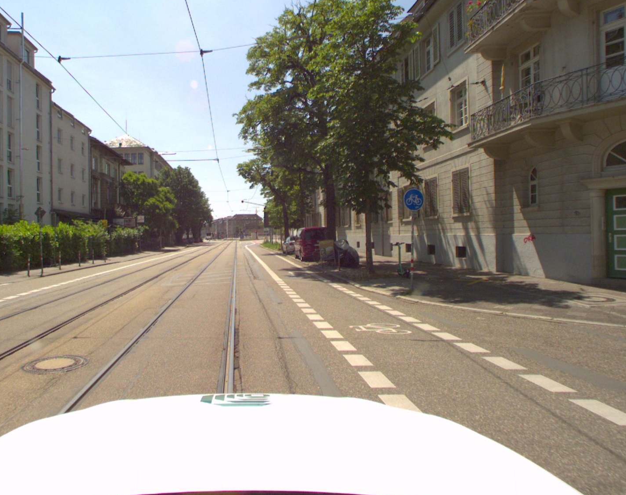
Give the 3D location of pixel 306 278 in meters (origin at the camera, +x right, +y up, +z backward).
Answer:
(-0.41, -1.15, -16.44)

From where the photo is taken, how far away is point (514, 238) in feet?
51.0

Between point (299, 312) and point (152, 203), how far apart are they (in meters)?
47.0

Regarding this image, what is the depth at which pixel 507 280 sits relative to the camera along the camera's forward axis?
14.3m

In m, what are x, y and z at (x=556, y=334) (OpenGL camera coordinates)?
(3.75, -1.35, -7.78)

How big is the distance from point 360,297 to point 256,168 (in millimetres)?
26943

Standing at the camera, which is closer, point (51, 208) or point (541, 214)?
point (541, 214)

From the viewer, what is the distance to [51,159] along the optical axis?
34651 mm

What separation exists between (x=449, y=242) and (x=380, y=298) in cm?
870

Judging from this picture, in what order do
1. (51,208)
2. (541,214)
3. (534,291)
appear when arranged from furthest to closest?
(51,208) > (541,214) > (534,291)

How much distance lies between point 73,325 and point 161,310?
6.61 feet

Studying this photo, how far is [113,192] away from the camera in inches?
2099

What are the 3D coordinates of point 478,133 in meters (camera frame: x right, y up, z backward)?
(5.77, 4.13, -16.84)

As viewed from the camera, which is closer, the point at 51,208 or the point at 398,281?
the point at 398,281

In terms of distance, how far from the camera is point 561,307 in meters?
10.3

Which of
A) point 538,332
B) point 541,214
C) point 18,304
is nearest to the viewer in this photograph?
point 538,332

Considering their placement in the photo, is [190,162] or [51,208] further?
[51,208]

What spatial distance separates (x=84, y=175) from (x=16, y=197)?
51.2ft

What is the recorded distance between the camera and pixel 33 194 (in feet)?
103

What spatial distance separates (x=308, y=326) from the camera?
7.23 m

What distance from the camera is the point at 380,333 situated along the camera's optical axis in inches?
274

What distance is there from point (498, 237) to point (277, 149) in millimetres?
9517

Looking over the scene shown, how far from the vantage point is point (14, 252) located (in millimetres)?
18351
